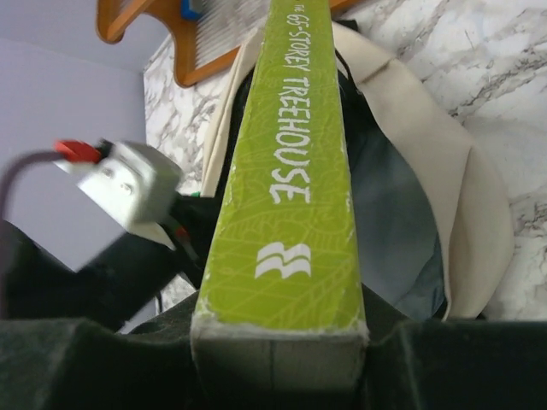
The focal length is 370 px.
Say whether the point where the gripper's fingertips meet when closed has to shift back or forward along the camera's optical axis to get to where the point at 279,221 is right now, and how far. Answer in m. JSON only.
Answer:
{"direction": "back", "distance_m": 0.073}

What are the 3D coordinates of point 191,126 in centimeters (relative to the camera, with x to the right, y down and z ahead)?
(-15.7, -15.2, 74.0)

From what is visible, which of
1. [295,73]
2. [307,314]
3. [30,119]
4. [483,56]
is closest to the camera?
[307,314]

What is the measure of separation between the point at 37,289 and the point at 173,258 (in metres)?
0.088

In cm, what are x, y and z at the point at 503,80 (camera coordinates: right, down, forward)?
(19.7, -10.7, 29.9)

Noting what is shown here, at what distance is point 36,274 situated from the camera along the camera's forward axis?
0.223 metres

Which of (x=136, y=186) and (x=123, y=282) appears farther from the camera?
(x=123, y=282)

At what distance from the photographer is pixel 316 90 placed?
116mm

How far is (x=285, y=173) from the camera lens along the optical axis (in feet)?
0.284

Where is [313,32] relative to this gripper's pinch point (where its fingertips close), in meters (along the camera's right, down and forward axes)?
(0.008, -0.090, 0.002)

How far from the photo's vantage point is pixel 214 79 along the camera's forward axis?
2.227 ft

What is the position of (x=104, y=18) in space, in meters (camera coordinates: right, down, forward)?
(-0.273, -0.304, 0.627)

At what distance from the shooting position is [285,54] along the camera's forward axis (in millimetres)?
135

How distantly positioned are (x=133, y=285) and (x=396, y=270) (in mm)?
233

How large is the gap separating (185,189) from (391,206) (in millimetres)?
485

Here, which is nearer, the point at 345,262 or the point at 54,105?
the point at 345,262

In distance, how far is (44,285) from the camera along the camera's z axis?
22.9 cm

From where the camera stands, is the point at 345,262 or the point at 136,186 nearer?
the point at 345,262

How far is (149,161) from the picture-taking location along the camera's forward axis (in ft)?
0.745

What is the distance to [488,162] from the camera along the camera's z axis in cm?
30.7

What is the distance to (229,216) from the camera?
0.077m

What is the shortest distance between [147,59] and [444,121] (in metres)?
0.826

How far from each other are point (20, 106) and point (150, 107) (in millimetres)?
256

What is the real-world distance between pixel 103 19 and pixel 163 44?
265 millimetres

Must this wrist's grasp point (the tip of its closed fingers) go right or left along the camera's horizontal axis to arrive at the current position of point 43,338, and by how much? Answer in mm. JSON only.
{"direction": "left", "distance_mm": 29}

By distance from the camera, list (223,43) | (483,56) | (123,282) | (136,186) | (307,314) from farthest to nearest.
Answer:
(223,43), (483,56), (123,282), (136,186), (307,314)

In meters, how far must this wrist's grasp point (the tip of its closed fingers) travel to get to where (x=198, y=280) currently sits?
0.189
